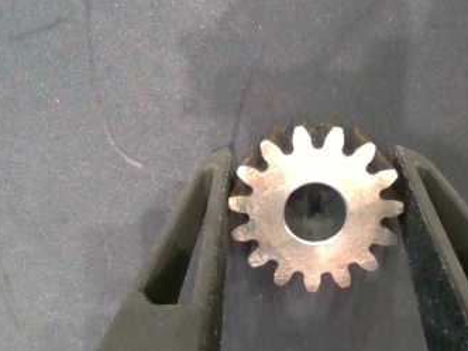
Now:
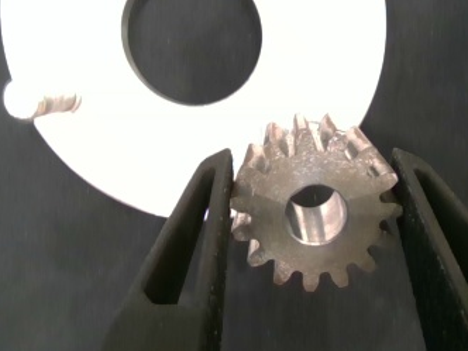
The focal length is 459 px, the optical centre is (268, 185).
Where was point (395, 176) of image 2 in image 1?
on the gripper
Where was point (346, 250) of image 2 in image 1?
moved
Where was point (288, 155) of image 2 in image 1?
moved
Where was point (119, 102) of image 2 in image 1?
out of view
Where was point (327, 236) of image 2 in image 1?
moved
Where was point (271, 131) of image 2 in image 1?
moved
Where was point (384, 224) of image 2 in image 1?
on the gripper
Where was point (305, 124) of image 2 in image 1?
moved
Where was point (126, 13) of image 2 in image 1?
out of view
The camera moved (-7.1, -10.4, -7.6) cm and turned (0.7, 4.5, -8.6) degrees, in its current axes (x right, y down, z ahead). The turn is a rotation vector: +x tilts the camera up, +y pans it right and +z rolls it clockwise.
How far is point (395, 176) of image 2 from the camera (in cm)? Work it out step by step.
Same point in image 1: it moves with the camera, so can't triangulate
Depth by eye ≈ 10.6 cm
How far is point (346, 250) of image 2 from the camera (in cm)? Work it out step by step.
Same point in image 1: it moved, so can't triangulate
Depth by eye ≈ 11.1 cm
